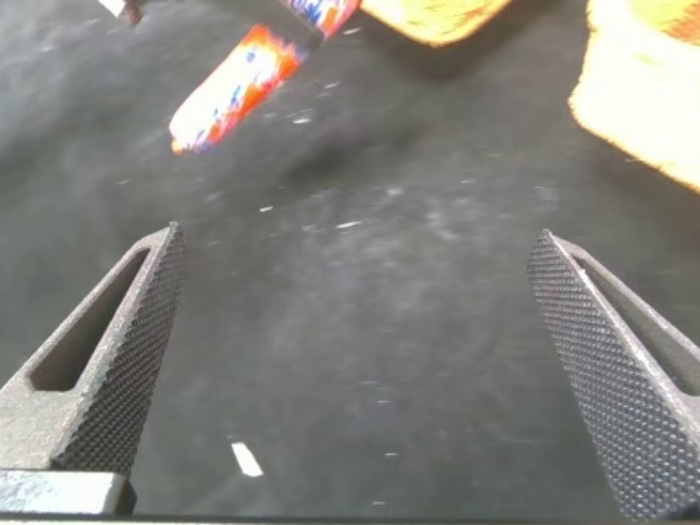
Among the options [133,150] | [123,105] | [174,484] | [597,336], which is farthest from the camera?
[123,105]

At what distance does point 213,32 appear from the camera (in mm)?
427

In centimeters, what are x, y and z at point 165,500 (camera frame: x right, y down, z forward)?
(-10.2, 13.2, 25.3)

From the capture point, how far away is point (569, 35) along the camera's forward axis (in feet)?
1.039

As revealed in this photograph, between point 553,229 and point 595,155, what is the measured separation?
53 millimetres

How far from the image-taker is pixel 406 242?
0.932 feet

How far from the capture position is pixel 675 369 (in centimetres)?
9.1

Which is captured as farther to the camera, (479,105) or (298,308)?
(479,105)

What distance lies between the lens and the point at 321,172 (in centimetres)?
32.4

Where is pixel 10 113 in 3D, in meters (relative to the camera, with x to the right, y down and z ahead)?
(-0.348, -0.154, 0.464)

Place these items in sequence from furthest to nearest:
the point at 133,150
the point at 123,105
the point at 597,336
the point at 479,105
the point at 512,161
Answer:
the point at 123,105
the point at 133,150
the point at 479,105
the point at 512,161
the point at 597,336

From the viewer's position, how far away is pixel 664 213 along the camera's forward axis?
0.825ft

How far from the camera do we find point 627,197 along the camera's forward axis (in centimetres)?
26.0

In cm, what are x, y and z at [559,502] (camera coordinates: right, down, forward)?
(9.1, 10.4, 20.9)

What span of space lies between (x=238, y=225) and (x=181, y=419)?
0.130 meters

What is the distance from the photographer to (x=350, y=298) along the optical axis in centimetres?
27.8

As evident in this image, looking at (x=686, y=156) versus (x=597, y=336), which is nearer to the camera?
(x=597, y=336)

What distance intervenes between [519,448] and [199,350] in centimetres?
18.7

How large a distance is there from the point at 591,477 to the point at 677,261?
113 millimetres

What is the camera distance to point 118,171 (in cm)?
38.0

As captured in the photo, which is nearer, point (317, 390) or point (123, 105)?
point (317, 390)

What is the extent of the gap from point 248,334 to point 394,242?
104mm

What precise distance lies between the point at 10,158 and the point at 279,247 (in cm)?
31.6
